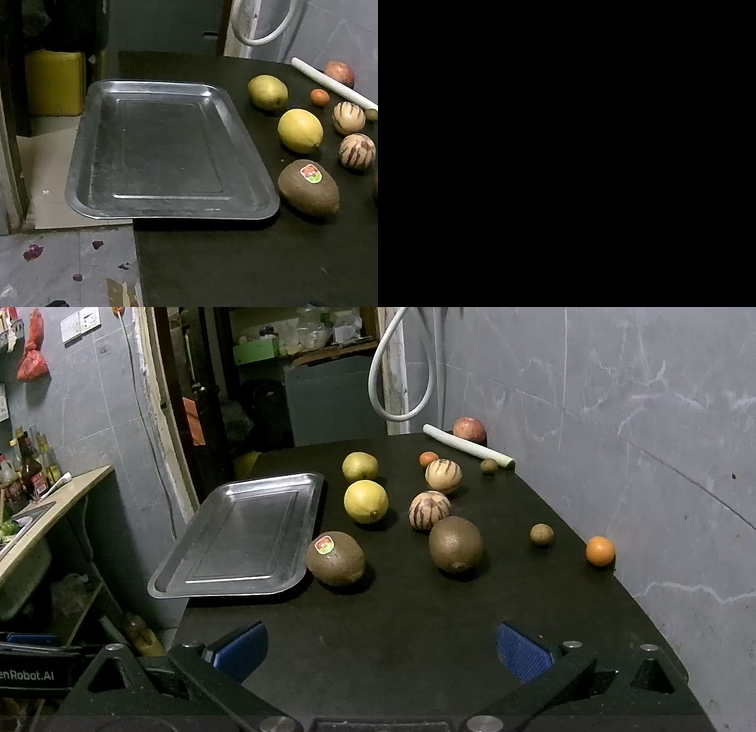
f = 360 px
camera range to the white tube at (339, 88): 67 cm
the sticker at (310, 173) z distance from camera: 34 cm
the empty metal tray at (172, 149) distance from viewpoint: 43 cm
farther from camera (the point at (14, 220) vs the point at (302, 302)): the point at (14, 220)
depth at the point at (207, 19): 134 cm
